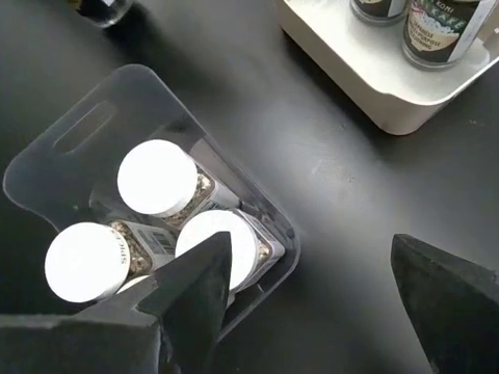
Operator: As the camera sees it, are both 'the gripper isn't right of the white-lidded jar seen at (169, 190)' and 'the white-lidded jar isn't left of the gripper' true?
Robot: no
Operator: Is the white-lidded jar closest to the left or right edge of the photo?
Robot: left
